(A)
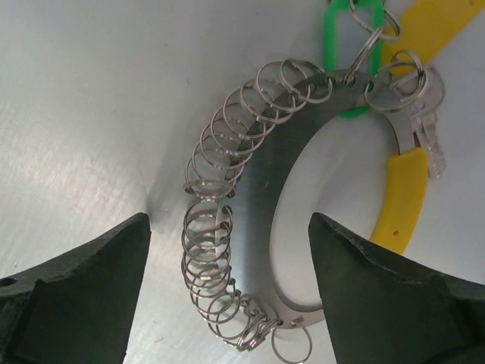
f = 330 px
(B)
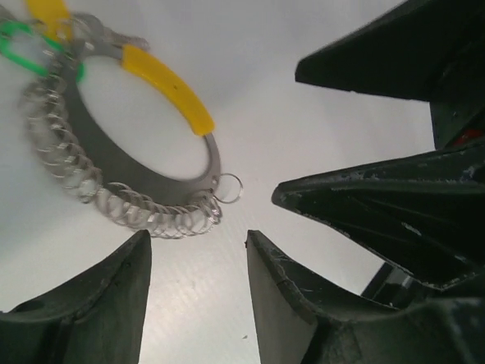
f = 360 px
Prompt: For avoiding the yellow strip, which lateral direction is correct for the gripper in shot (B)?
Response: right

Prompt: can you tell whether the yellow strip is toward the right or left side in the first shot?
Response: right

